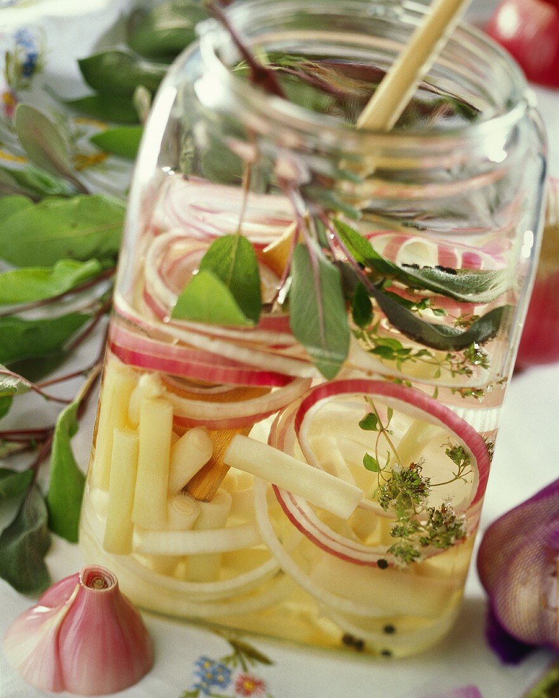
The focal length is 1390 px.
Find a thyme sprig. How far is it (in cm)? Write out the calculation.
Pixel: (414, 495)
Opposite edges: (369, 397), (439, 548)
Apparent size = √((439 − 369)² + (548 − 397)²) = 166 px
Actual size ≈ 4.9 cm
Distance = focal length × actual size / apparent size = 1390 × 4.9 / 166 = 41.0 cm
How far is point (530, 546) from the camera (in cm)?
43.5
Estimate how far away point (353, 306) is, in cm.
39.0
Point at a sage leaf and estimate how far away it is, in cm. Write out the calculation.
Pixel: (428, 275)
Opposite edges: (337, 233), (501, 293)
Apparent size = √((501 − 337)² + (293 − 233)²) = 175 px
Actual size ≈ 5.0 cm
Distance = focal length × actual size / apparent size = 1390 × 5.0 / 175 = 39.7 cm
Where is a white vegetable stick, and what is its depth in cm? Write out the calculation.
Pixel: (293, 476)
Opposite edges: (229, 447), (357, 504)
Apparent size = √((357 − 229)² + (504 − 447)²) = 140 px
Actual size ≈ 4.1 cm
Distance = focal length × actual size / apparent size = 1390 × 4.1 / 140 = 40.7 cm
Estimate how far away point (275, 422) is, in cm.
40.9
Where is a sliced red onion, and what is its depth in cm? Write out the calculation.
Pixel: (396, 400)
Opposite edges: (274, 490), (465, 421)
Apparent size = √((465 − 274)² + (490 − 421)²) = 203 px
Actual size ≈ 5.9 cm
Distance = focal length × actual size / apparent size = 1390 × 5.9 / 203 = 40.4 cm
